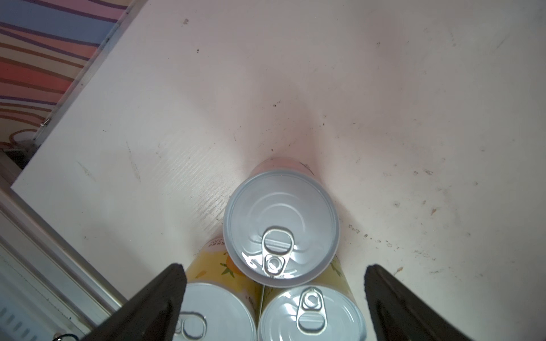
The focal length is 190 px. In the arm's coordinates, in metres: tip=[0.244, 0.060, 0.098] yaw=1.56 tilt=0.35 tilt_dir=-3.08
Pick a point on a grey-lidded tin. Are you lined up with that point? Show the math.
Grey-lidded tin: at (281, 224)
Going straight down, the gripper lands at: (275, 243)
Error right in the image: about 0.004 m
Error up in the image: about 0.012 m
Image right, in the arm's axes = (cos(yaw), sin(yaw)) = (cos(1.56), sin(1.56)) = (0.011, 1.000)
Image up, in the arm's axes = (-sin(yaw), cos(yaw)) = (-1.000, 0.011)
Move = error right * image right + error up * image up = 0.004 * (0.011, 1.000) + 0.012 * (-1.000, 0.011) = (-0.012, 0.004) m
Goal = tip + move = (0.244, 0.060) + (-0.012, 0.004) = (0.232, 0.064) m
Length of the move = sqrt((-0.012)^2 + 0.004^2) = 0.013 m
Lined up (within 0.02 m)? 0.013 < 0.02, so yes
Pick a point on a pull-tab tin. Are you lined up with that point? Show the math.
Pull-tab tin: at (275, 259)
Going straight down, the gripper lands at: (275, 243)
Error right in the image: about 0.000 m
Error up in the image: about -0.011 m
Image right, in the arm's axes = (cos(yaw), sin(yaw)) = (cos(1.56), sin(1.56)) = (0.011, 1.000)
Image up, in the arm's axes = (-sin(yaw), cos(yaw)) = (-1.000, 0.011)
Move = error right * image right + error up * image up = 0.000 * (0.011, 1.000) + (-0.011) * (-1.000, 0.011) = (0.011, 0.000) m
Goal = tip + move = (0.244, 0.060) + (0.011, 0.000) = (0.255, 0.060) m
Length of the move = sqrt(0.011^2 + 0.000^2) = 0.011 m
Lined up (within 0.02 m)? 0.011 < 0.02, so yes
